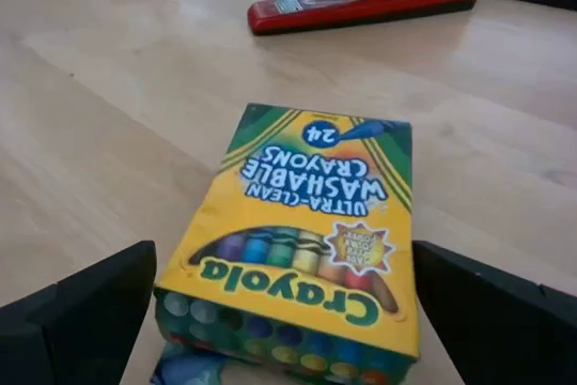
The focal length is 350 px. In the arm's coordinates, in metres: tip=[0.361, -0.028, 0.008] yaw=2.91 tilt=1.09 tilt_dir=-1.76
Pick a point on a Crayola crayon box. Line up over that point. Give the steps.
Crayola crayon box: pixel (285, 289)
Going straight down, the gripper lands at: (282, 252)
Offset right in the picture ≈ -0.001 m
Offset up in the picture ≈ -0.015 m
Picture right, in the arm's axes = (cos(yaw), sin(yaw)) = (cos(2.91), sin(2.91)) = (-0.973, 0.230)
Picture up, in the arm's axes = (-sin(yaw), cos(yaw)) = (-0.230, -0.973)
Move = offset right × picture right + offset up × picture up = -0.001 × (-0.973, 0.230) + (-0.015) × (-0.230, -0.973) = (0.004, 0.014) m
Goal = tip + move = (0.361, -0.028) + (0.004, 0.014) = (0.365, -0.014) m
Length of the move = √(0.004² + 0.014²) = 0.015 m
Lined up before moving (within 0.02 m)? 0.015 < 0.02, so yes
